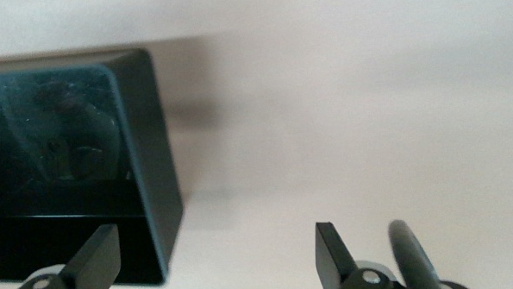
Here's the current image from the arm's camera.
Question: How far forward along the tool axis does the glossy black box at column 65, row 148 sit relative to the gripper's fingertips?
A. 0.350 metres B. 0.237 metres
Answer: B

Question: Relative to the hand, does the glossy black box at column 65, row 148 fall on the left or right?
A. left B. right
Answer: A

